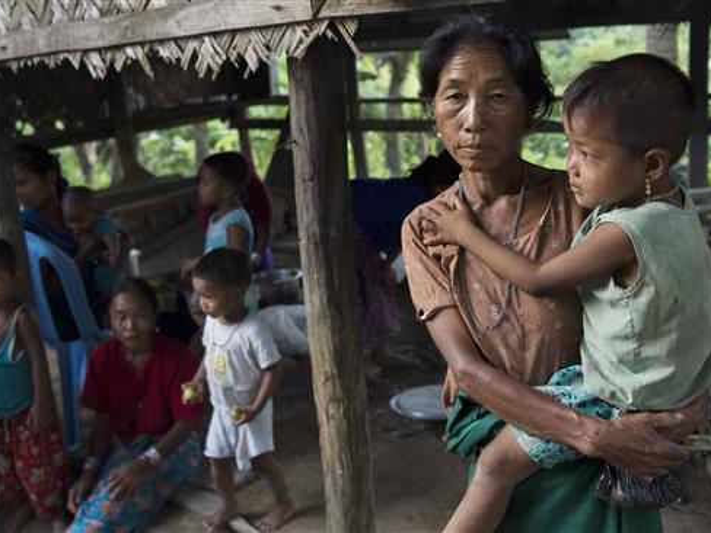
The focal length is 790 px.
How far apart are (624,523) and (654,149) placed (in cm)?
84

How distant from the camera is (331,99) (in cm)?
279

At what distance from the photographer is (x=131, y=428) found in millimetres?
4027

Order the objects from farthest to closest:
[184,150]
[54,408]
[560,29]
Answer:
[184,150] > [560,29] > [54,408]

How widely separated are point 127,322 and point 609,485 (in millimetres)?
2585

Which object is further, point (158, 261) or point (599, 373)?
point (158, 261)

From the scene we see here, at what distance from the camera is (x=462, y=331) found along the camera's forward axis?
1710 millimetres

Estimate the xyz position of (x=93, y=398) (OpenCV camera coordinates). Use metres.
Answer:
(-1.31, 0.66, 3.92)

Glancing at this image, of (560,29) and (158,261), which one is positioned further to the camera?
(158,261)

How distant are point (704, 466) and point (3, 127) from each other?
411 cm

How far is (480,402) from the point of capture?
5.65ft

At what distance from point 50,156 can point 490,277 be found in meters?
3.49

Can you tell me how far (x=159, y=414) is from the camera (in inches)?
154

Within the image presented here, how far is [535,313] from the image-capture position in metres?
1.69

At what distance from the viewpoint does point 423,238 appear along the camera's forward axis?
5.91ft

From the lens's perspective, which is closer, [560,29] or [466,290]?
[466,290]

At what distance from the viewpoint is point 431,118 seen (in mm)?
1918

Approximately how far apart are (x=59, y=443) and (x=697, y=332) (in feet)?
11.1

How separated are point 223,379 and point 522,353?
2.13 meters

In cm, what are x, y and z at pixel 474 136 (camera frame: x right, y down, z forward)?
(25, -27, 168)

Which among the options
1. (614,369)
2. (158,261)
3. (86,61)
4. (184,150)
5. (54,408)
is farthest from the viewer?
(184,150)

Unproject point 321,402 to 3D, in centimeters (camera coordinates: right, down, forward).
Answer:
(-13, 53, 308)

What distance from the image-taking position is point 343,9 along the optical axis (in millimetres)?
2395
